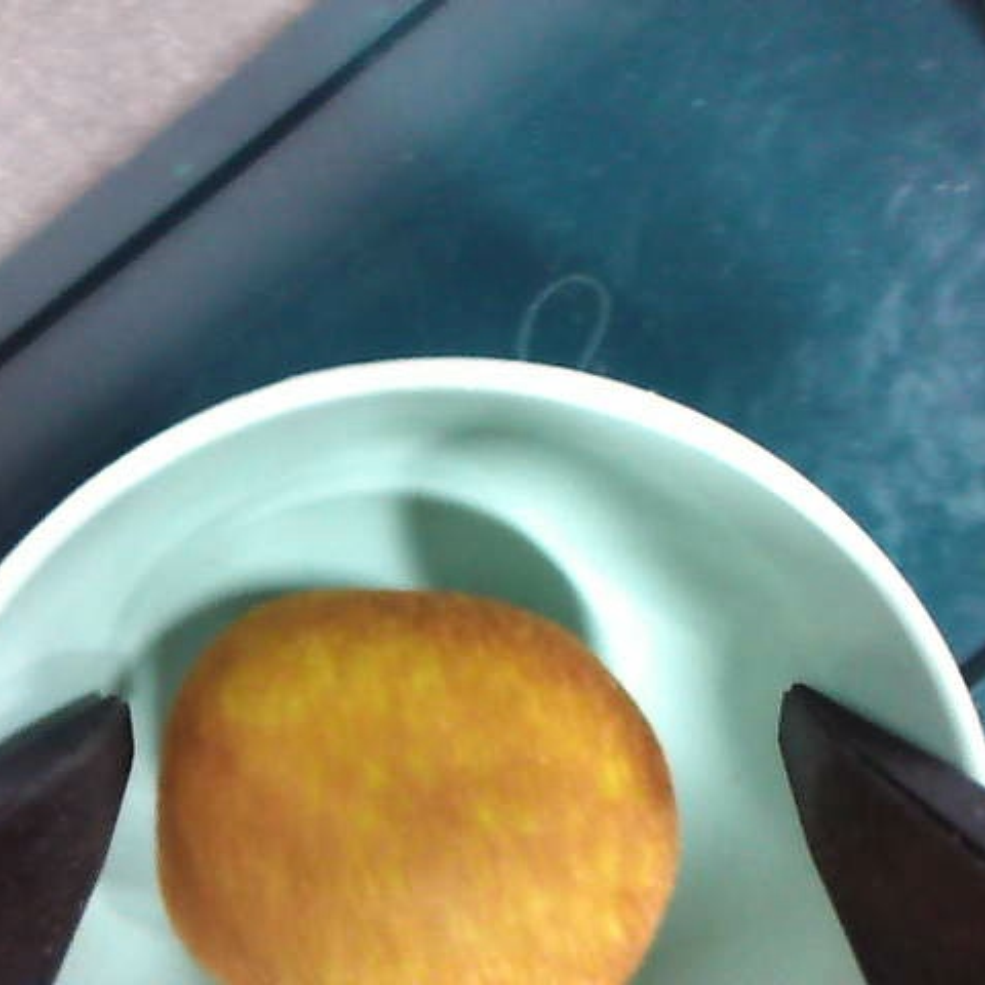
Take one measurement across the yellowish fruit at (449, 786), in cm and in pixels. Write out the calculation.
Real size ≈ 6.4 cm
Edges: (161, 786), (672, 786)
Apparent size = 672 - 161 = 511 px
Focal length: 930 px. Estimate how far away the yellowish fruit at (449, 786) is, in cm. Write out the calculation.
Distance = focal length * real size / apparent size = 930 * 6.4 / 511 = 11.6 cm
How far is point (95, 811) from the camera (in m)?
0.112
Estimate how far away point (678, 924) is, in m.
0.137
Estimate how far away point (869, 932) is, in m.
0.102
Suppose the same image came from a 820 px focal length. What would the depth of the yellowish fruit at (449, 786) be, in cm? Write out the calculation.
Distance = focal length * real size / apparent size = 820 * 6.4 / 511 = 10.3 cm
